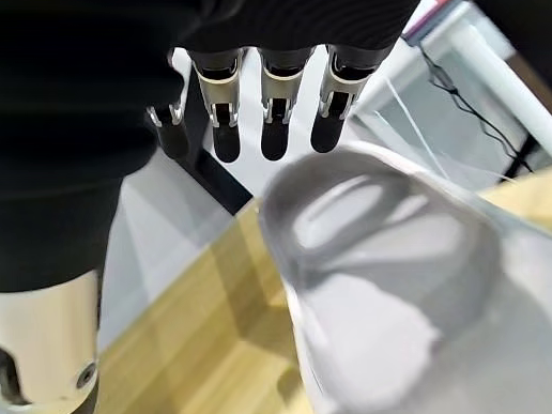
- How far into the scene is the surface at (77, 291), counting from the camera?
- 6.5 cm.
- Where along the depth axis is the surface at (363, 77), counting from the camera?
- 12.9 cm.
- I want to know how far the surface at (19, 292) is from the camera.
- 5.8 cm.
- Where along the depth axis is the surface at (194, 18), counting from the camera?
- 5.5 cm.
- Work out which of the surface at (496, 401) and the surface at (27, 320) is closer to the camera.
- The surface at (27, 320).
